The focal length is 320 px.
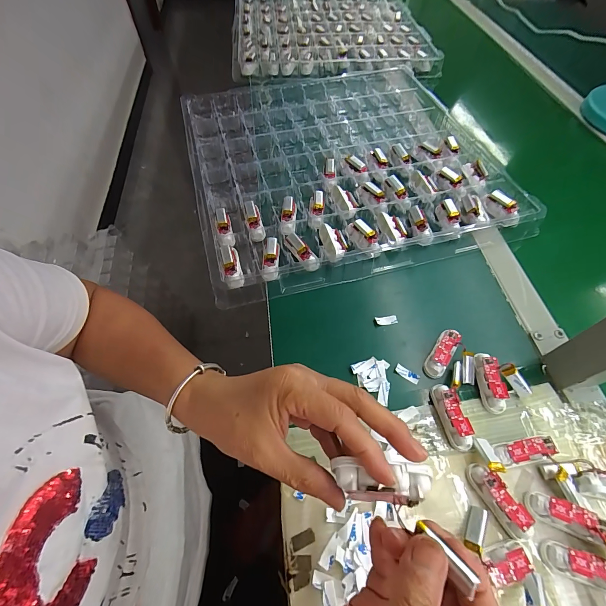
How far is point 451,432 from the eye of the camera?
1.011ft

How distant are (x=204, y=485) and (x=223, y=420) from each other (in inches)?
9.55

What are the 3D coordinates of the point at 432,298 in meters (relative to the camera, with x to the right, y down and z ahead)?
(0.165, -0.006, 0.400)

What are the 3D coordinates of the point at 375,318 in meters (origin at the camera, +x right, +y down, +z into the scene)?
(0.087, 0.019, 0.379)

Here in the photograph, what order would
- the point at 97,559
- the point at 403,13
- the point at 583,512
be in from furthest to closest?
the point at 403,13
the point at 583,512
the point at 97,559

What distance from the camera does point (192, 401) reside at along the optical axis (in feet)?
0.764

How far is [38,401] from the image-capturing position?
217 mm

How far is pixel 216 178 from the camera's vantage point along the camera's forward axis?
514mm

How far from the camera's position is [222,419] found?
212 millimetres

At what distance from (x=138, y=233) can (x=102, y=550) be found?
1.443 metres

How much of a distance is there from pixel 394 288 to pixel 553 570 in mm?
292

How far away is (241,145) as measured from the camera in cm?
54.1

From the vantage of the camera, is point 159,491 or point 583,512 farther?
point 159,491

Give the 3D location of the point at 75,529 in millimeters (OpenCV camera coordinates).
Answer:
(-153, 152, 212)

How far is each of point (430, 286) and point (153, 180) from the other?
5.539 ft

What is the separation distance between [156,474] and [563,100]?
998 mm

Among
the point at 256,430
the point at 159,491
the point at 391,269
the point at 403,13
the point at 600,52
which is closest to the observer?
the point at 256,430

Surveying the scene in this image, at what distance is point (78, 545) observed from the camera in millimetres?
211

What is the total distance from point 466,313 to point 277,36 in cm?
82.0

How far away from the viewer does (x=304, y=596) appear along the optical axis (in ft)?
0.808

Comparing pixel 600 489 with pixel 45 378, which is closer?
pixel 45 378

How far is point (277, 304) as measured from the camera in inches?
15.38

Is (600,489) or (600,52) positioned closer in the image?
(600,489)
